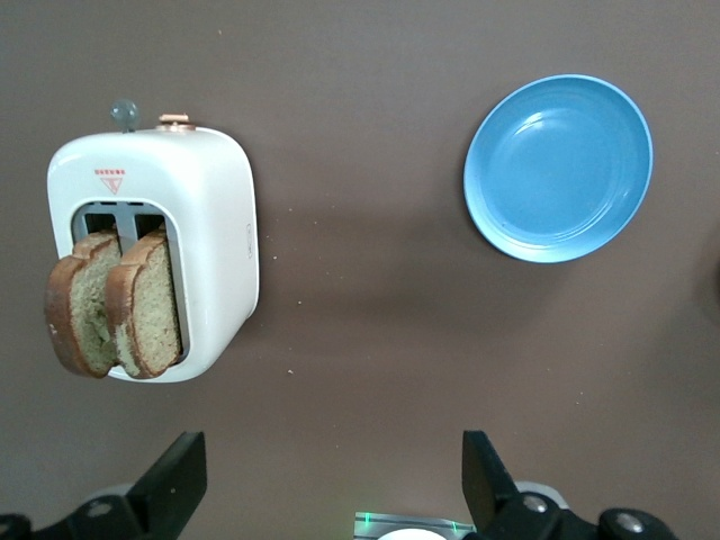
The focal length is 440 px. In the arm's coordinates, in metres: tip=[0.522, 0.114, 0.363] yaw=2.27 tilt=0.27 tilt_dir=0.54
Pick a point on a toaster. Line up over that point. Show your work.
Toaster: at (213, 248)
Where the gripper would land: (367, 218)
Offset right in the image ≈ -0.129 m
Offset up in the image ≈ 0.009 m, after correcting for the viewing angle (in raw pixels, the point is below the landing spot)
Image right, in the arm's axes = (cos(yaw), sin(yaw)) = (cos(2.27), sin(2.27)) = (-0.644, 0.765)
Image up, in the arm's axes = (-sin(yaw), cos(yaw)) = (-0.765, -0.644)
Move = offset right × image right + offset up × image up = -0.129 × (-0.644, 0.765) + 0.009 × (-0.765, -0.644) = (0.076, -0.104) m
New position = tip + move = (0.522, 0.114) + (0.076, -0.104) = (0.598, 0.010) m
Distance to move = √(0.076² + (-0.104)²) = 0.129 m
Lined up before the move (within 0.02 m)? 0.129 ≥ 0.02, so no
